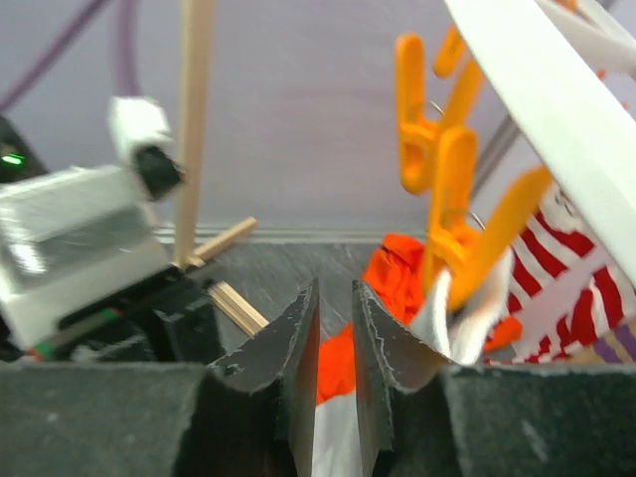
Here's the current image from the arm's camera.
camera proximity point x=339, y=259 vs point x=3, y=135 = Point x=3, y=135.
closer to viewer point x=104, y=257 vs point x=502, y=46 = Point x=502, y=46.
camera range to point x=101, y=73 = 51.9 centimetres.
